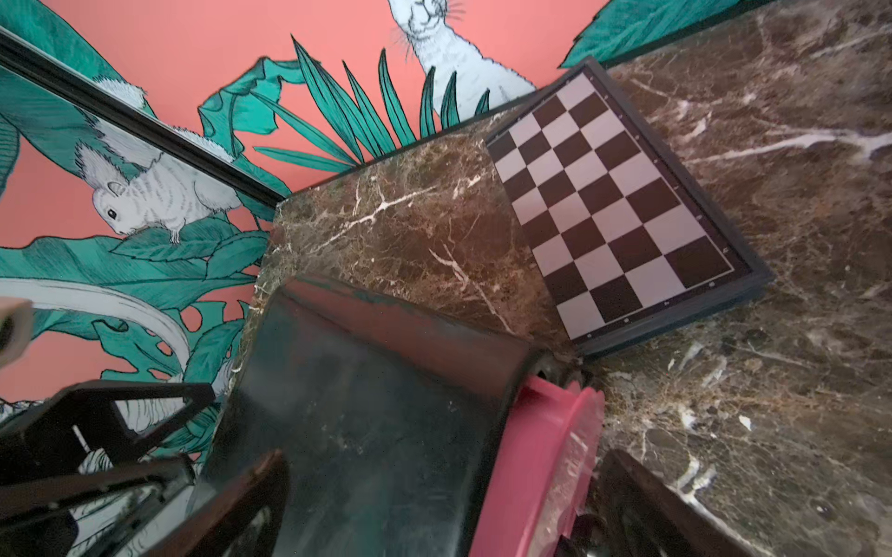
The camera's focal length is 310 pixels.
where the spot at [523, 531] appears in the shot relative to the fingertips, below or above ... below
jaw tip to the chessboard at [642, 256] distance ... 21.7 centimetres
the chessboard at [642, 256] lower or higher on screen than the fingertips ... higher
